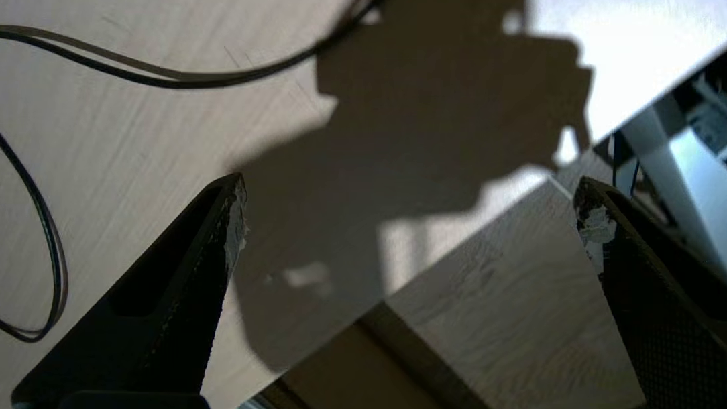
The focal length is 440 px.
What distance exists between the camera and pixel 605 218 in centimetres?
10.2

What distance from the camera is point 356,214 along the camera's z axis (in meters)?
0.273

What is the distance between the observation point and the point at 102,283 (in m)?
0.410

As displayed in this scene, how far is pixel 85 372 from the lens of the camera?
0.206ft

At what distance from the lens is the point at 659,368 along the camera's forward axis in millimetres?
82

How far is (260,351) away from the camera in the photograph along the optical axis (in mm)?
363

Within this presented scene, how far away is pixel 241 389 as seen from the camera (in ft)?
1.286

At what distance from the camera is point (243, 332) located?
36.0 centimetres
